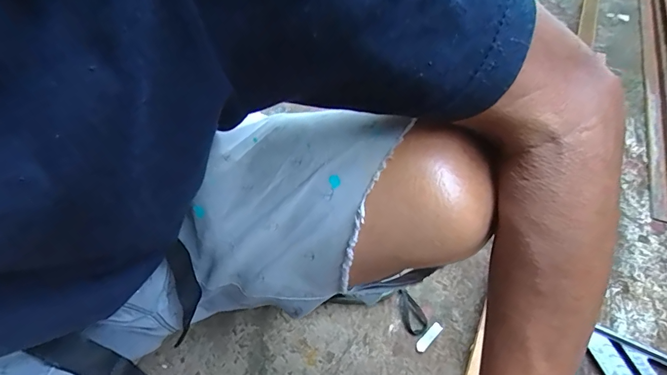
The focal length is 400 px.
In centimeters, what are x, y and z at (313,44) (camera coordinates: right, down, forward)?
(-0.9, -6.4, 17.7)

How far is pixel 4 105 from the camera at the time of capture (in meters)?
0.148

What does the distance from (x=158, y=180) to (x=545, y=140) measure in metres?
0.199

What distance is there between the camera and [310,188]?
24.7 cm

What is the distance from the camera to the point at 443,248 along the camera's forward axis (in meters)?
0.216

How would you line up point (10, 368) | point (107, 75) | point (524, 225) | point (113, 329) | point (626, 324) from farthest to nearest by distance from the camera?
point (626, 324) > point (113, 329) > point (10, 368) > point (524, 225) > point (107, 75)

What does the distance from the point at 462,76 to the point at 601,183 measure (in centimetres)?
8.9

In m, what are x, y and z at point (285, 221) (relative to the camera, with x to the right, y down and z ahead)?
(-0.032, 0.022, 0.263)

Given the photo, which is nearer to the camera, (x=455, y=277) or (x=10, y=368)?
(x=10, y=368)

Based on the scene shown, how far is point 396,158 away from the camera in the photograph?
0.220 m

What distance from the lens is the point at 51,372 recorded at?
270 millimetres

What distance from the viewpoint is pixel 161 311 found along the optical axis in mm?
382

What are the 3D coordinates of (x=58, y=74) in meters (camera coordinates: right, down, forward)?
(-0.103, -0.042, 0.148)

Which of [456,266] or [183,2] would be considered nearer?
[183,2]

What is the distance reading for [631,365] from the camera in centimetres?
47.2

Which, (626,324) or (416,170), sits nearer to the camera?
(416,170)

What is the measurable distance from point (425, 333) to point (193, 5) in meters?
0.489

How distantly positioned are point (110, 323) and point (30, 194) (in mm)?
233

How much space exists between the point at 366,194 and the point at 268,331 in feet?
1.304

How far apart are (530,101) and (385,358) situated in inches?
16.42

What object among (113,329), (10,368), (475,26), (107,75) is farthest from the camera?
(113,329)

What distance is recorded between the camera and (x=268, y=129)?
29.8cm

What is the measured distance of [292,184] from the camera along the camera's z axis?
0.849ft
